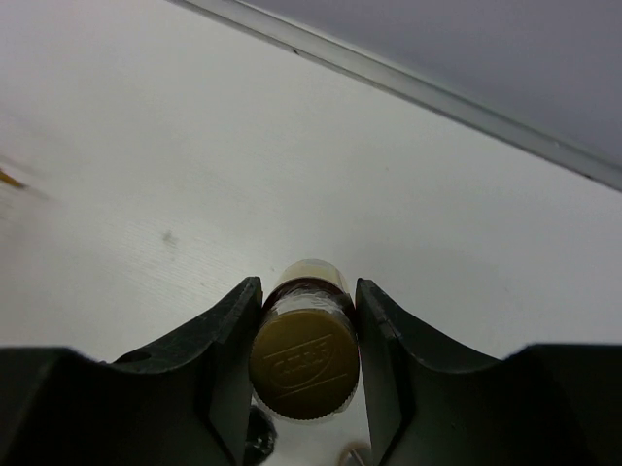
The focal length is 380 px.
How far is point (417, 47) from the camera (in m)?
0.45
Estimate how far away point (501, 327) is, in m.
0.40
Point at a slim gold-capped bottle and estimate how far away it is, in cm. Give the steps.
Position in the image: (306, 354)
Edges: (254, 340), (357, 340)
Span in pixels = 357 - 254 = 103 px
True span ≈ 2.6 cm
Distance = focal length * true span / span in pixels = 380 * 2.6 / 103 = 9.6 cm
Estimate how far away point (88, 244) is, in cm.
38.5
